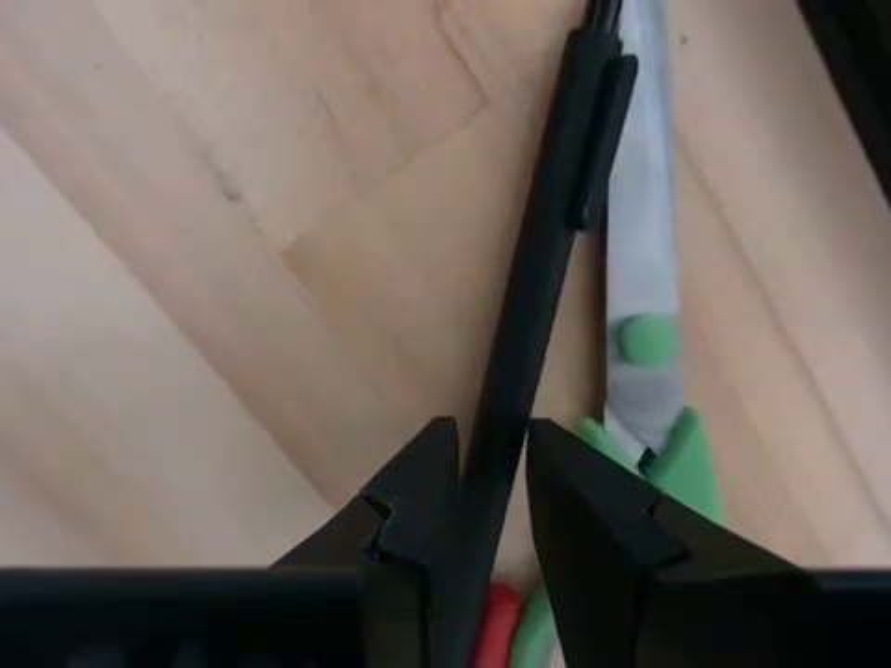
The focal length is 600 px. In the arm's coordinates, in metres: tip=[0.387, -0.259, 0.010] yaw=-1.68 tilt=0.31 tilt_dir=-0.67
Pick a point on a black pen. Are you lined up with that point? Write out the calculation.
Black pen: pixel (548, 244)
Spot straight below the gripper: (498, 441)
Error right in the picture ≈ 0.008 m
Error up in the picture ≈ 0.036 m
Picture right, in the arm's axes = (cos(yaw), sin(yaw)) = (cos(-1.68), sin(-1.68)) = (-0.109, -0.994)
Picture up, in the arm's axes = (-sin(yaw), cos(yaw)) = (0.994, -0.109)
Move = error right * picture right + error up * picture up = 0.008 * (-0.109, -0.994) + 0.036 * (0.994, -0.109) = (0.035, -0.012) m
New position = tip + move = (0.387, -0.259) + (0.035, -0.012) = (0.422, -0.271) m
Length of the move = sqrt(0.035^2 + (-0.012)^2) = 0.037 m
Lined up (within 0.02 m)? 0.037 >= 0.02, so no
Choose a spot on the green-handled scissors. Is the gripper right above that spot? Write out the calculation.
Green-handled scissors: pixel (648, 398)
Spot straight below the gripper: (498, 441)
Error right in the picture ≈ 0.029 m
Error up in the picture ≈ 0.006 m
Picture right, in the arm's axes = (cos(yaw), sin(yaw)) = (cos(-1.68), sin(-1.68)) = (-0.109, -0.994)
Picture up, in the arm's axes = (-sin(yaw), cos(yaw)) = (0.994, -0.109)
Move = error right * picture right + error up * picture up = 0.029 * (-0.109, -0.994) + 0.006 * (0.994, -0.109) = (0.003, -0.029) m
New position = tip + move = (0.387, -0.259) + (0.003, -0.029) = (0.390, -0.288) m
Length of the move = sqrt(0.003^2 + (-0.029)^2) = 0.029 m
Lined up (within 0.02 m)? 0.029 >= 0.02, so no
